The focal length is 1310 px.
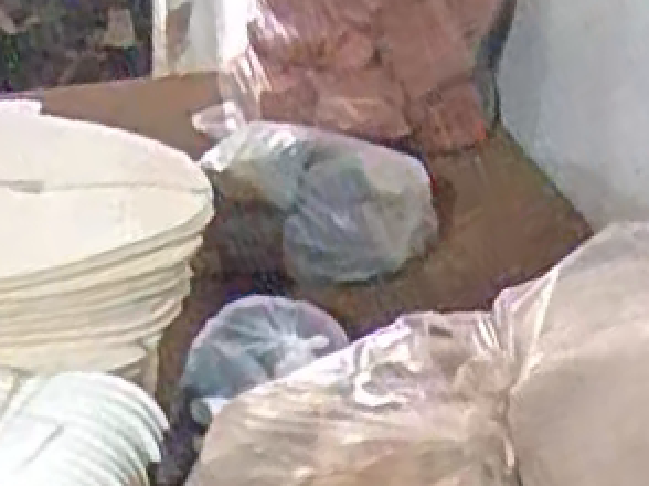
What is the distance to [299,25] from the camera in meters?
1.167

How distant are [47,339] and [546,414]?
34.2cm

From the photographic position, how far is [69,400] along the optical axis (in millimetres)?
759

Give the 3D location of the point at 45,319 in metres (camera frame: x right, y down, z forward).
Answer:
(-0.175, 0.047, 0.823)

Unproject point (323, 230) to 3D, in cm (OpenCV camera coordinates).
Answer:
(-0.1, -1.0, 103.9)

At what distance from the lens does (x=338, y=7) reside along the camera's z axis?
1.194m

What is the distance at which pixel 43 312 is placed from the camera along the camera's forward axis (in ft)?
2.685

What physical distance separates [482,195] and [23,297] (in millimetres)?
618

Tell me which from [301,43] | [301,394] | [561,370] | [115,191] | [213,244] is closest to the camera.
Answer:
[561,370]

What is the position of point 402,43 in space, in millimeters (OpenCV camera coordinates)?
(75, -191, 1248)

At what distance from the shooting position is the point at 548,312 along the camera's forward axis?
0.742 metres

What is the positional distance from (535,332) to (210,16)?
7.005 ft

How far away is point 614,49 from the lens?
3.811 feet

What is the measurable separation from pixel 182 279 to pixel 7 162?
193 millimetres

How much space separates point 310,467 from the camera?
67.8 cm

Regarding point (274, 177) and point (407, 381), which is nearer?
point (407, 381)

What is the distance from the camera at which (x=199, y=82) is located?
147.9cm

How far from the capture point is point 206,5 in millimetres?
2746

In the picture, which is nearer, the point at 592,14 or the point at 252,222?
the point at 252,222

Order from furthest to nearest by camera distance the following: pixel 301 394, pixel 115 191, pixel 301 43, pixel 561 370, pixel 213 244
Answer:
pixel 301 43, pixel 213 244, pixel 115 191, pixel 301 394, pixel 561 370

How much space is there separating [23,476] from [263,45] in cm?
62.6

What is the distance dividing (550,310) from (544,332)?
23mm

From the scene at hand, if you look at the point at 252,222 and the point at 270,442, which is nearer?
the point at 270,442
